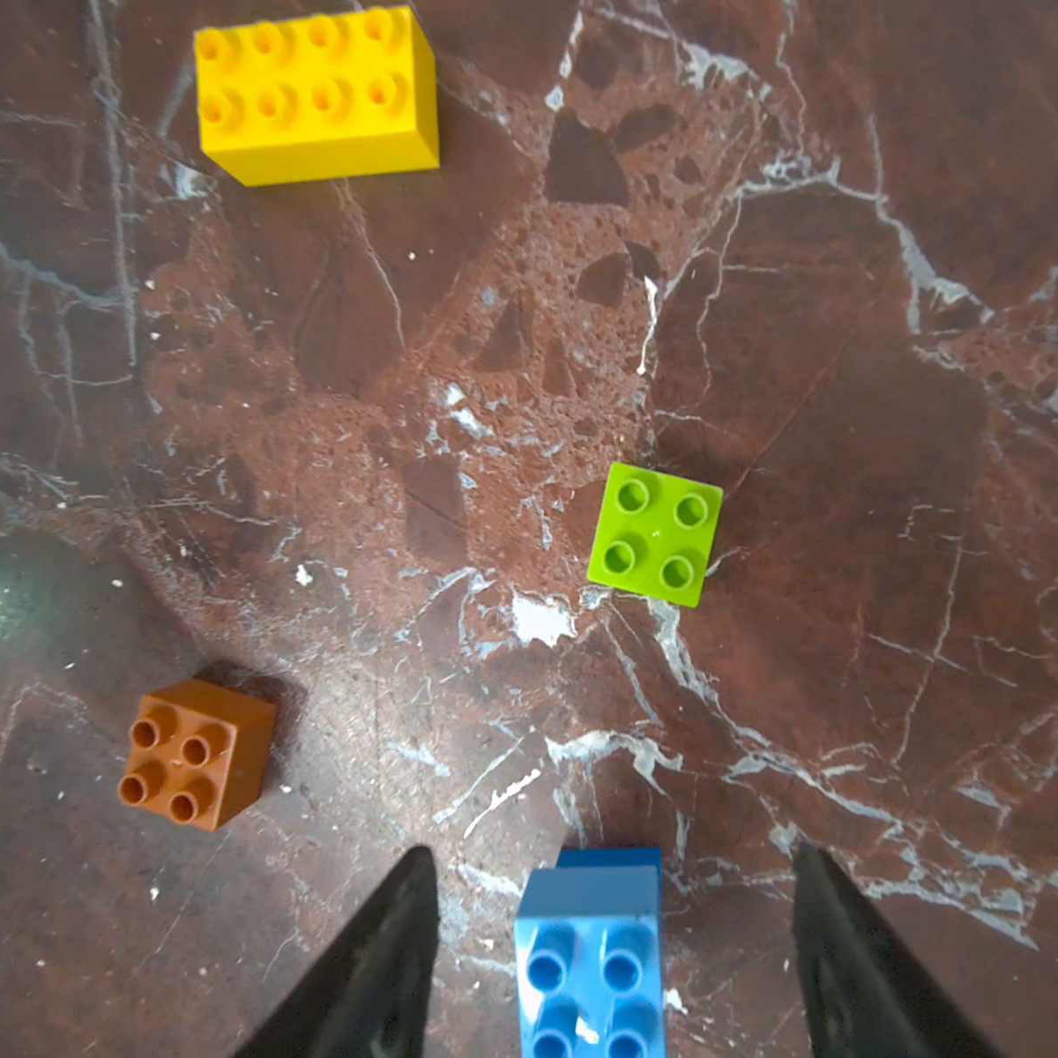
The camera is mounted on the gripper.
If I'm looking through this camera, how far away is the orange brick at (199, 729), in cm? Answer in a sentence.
In camera coordinates, the orange brick at (199, 729) has a depth of 17.6 cm.
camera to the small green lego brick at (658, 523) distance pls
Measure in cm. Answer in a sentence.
In camera coordinates, the small green lego brick at (658, 523) has a depth of 16.4 cm.
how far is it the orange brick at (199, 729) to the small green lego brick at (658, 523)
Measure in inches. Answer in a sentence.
Going straight from the orange brick at (199, 729) to the small green lego brick at (658, 523) covers 5.8 in.
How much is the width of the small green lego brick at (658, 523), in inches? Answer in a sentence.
The small green lego brick at (658, 523) is roughly 1.2 in across.
